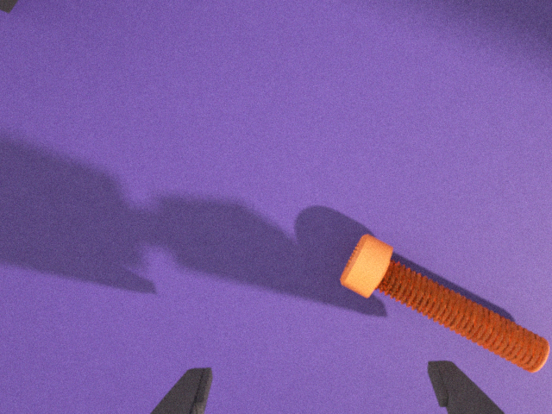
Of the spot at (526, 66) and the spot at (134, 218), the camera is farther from the spot at (134, 218).
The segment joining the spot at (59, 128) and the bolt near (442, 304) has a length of 15.1 centimeters.
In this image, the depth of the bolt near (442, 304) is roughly 13.6 centimeters.
